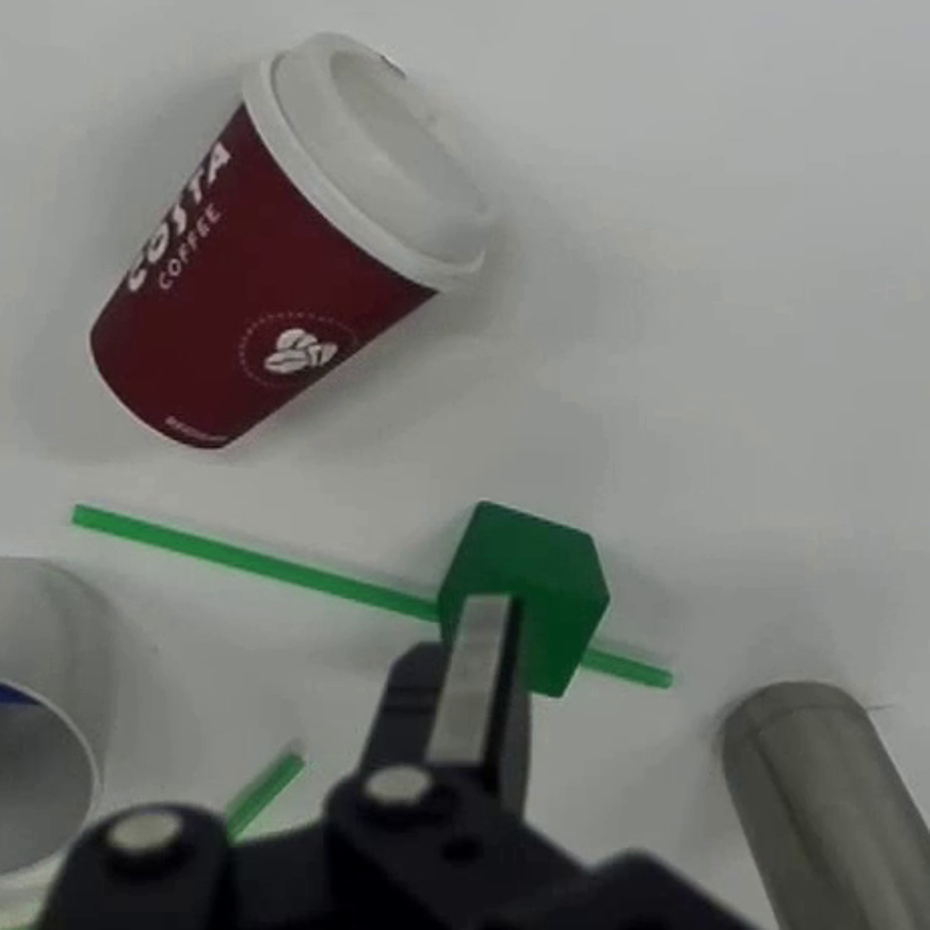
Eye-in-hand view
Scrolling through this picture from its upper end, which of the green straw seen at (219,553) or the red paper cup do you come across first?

the red paper cup

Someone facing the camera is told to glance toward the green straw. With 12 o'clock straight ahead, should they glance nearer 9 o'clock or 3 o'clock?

3 o'clock

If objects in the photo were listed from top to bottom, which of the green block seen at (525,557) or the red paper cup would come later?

the green block

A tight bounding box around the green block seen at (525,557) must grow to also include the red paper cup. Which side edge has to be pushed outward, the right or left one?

left

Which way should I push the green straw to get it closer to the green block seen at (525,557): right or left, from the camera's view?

right

